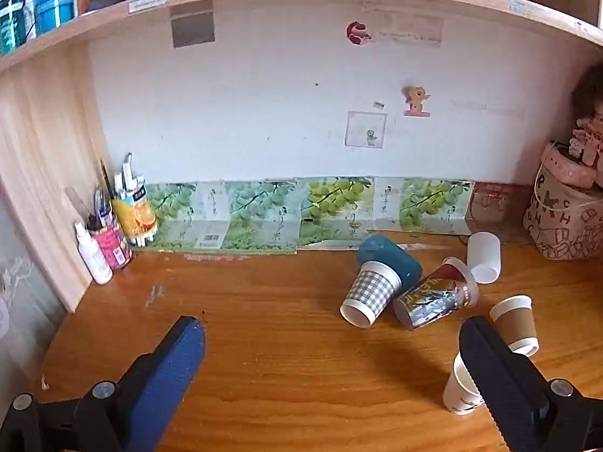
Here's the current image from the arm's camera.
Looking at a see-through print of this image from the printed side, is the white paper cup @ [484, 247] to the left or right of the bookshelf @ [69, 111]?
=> right
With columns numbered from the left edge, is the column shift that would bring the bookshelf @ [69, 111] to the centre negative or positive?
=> positive
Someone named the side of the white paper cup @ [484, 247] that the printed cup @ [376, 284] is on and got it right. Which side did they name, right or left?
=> left
